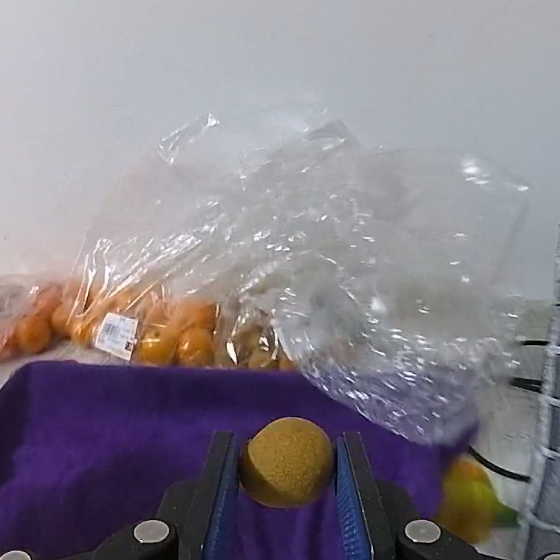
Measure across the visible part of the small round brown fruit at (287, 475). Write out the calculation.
Real size ≈ 2.5 cm
Opposite edges: (287, 417), (287, 508)
Size in pixels = 508 - 417 = 91 px
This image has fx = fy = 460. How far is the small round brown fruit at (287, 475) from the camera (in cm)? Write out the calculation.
Depth = focal length × real size / size in pixels = 460 × 2.5 / 91 = 12.6 cm
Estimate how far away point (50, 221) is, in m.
0.49
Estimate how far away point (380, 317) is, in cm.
31.0
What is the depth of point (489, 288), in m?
0.25
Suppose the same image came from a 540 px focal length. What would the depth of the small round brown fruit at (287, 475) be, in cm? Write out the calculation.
Depth = focal length × real size / size in pixels = 540 × 2.5 / 91 = 14.8 cm
